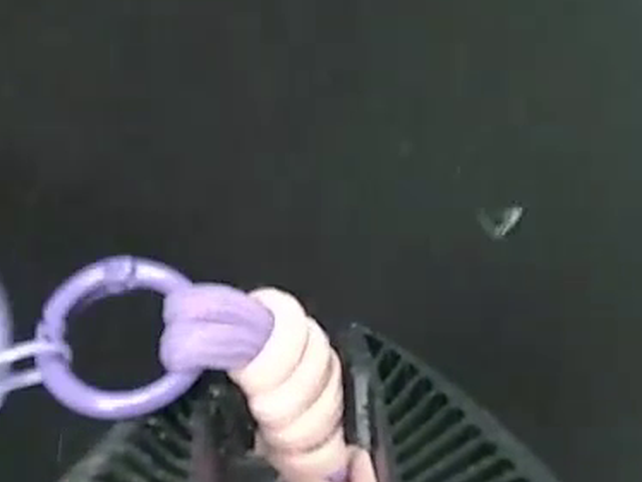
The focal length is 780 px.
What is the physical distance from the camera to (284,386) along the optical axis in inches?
4.68

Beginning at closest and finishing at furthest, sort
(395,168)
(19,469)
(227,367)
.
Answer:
(227,367), (19,469), (395,168)

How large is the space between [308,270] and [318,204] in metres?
0.03

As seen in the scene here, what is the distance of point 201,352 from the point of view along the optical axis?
0.11 metres

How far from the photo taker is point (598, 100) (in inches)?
15.14

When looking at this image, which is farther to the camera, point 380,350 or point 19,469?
point 19,469

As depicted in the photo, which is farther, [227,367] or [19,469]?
[19,469]

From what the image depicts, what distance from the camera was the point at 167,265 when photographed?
0.29 metres

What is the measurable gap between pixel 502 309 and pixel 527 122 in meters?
0.09

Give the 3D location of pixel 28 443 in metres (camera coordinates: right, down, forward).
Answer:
(-0.097, 0.067, 0.263)

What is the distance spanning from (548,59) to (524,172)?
0.06 m

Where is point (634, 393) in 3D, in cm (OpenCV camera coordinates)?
(14.3, 7.0, 34.9)

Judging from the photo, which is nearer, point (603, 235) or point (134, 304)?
point (134, 304)

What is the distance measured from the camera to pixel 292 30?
33.5cm

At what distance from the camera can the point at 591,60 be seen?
390 mm

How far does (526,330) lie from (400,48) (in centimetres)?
13.8

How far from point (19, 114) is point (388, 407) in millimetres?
222

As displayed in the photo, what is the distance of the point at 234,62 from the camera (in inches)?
12.68

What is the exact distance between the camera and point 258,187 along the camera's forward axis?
0.31m

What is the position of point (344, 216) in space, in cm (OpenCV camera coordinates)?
(1.0, -1.0, 32.2)

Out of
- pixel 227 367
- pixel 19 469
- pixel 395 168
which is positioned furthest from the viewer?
pixel 395 168

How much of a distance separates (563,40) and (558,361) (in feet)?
0.53

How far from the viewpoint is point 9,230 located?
0.911ft
